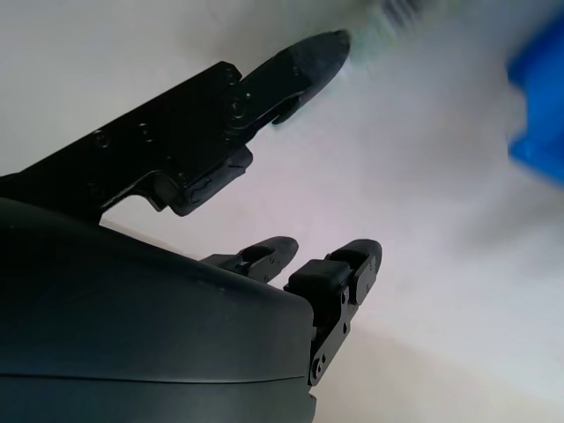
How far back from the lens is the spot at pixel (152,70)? about 26.0 cm
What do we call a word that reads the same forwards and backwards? A word that reads the same forwards and backwards is called a palindrome.
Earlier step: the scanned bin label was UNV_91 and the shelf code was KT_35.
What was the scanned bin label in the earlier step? It was UNV_91.
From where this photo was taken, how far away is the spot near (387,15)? about 19.9 cm
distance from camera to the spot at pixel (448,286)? about 37.6 cm
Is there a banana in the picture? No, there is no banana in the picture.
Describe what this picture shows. Black robotic gripper fingers reach over a pale surface, with a blurry blue object at the right edge and a blurry clear or greenish item near the top.
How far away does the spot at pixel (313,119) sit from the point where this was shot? about 26.1 cm
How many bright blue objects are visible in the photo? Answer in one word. One
